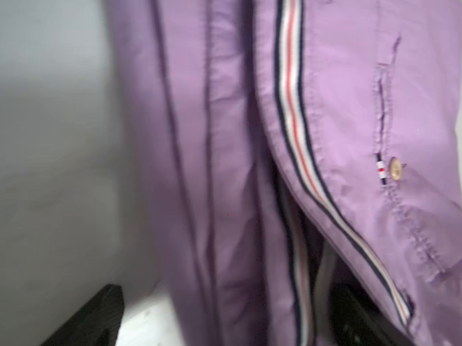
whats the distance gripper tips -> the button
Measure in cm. About 12.1 centimetres.
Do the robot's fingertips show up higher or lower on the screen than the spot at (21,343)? Higher.
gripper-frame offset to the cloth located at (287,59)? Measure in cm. Right by 2.3 centimetres, then up by 7.8 centimetres, then forward by 4.0 centimetres.
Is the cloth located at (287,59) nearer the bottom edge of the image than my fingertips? No.
